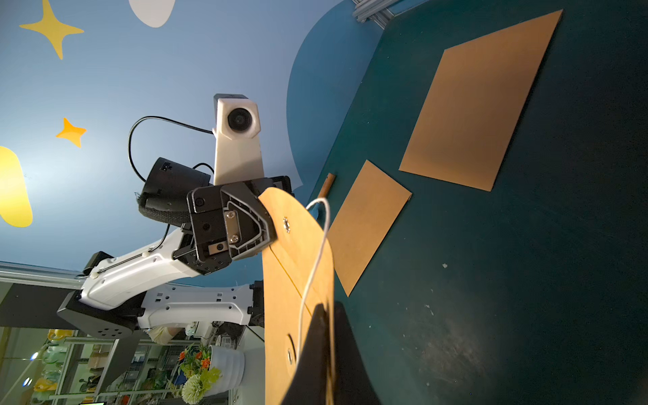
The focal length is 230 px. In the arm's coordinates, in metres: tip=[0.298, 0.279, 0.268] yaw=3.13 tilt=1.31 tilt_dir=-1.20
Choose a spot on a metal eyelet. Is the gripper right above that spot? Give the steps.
Metal eyelet: at (287, 224)
Spot straight below the gripper: (551, 351)
Error right in the image ≈ -0.040 m
Error up in the image ≈ 0.059 m
Image right, in the arm's axes = (cos(yaw), sin(yaw)) = (cos(3.13), sin(3.13)) = (-1.000, 0.012)
Image up, in the arm's axes = (-sin(yaw), cos(yaw)) = (-0.012, -1.000)
Move = error right * image right + error up * image up = -0.040 * (-1.000, 0.012) + 0.059 * (-0.012, -1.000) = (0.039, -0.059) m
Target = tip + move = (0.298, 0.279) + (0.039, -0.059) = (0.337, 0.220) m
Distance to move = sqrt(0.039^2 + (-0.059)^2) = 0.071 m
Lined up (within 0.02 m)? 0.071 >= 0.02, so no
